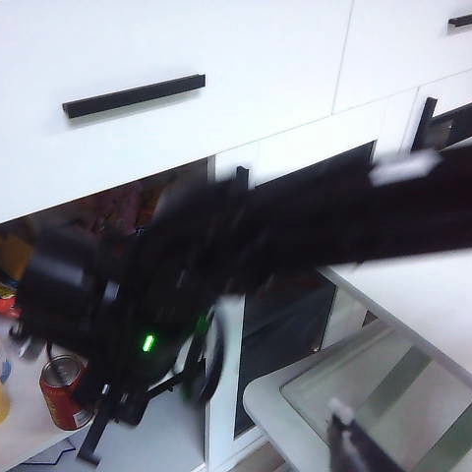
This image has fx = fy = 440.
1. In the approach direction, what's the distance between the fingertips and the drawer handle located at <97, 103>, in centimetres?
35.2 cm more.
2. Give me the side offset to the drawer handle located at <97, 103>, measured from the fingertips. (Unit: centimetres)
Roughly 8.7 cm to the left.
